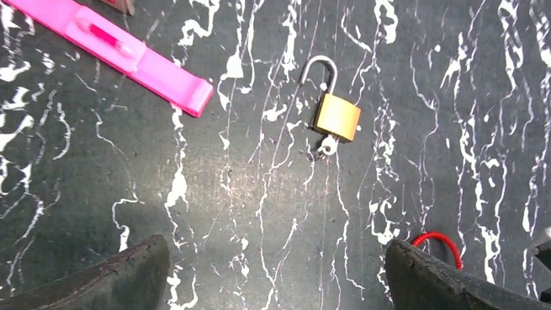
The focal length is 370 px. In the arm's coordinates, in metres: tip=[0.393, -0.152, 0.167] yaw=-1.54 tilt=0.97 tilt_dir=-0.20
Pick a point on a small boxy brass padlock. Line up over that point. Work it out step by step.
Small boxy brass padlock: pixel (339, 114)
Going straight down, the gripper lands at: (217, 233)
Offset right in the image ≈ 0.099 m
Offset up in the image ≈ 0.102 m
Image right, in the arm's axes = (cos(yaw), sin(yaw)) = (cos(-1.54), sin(-1.54)) = (0.031, -1.000)
Image up, in the arm's axes = (-sin(yaw), cos(yaw)) = (1.000, 0.031)
Move = offset right × image right + offset up × image up = 0.099 × (0.031, -1.000) + 0.102 × (1.000, 0.031) = (0.105, -0.096) m
Target = tip + move = (0.393, -0.152) + (0.105, -0.096) = (0.498, -0.248) m
Distance to move = √(0.105² + (-0.096)²) = 0.142 m
Lined up before moving (within 0.02 m)? 0.142 ≥ 0.02, so no
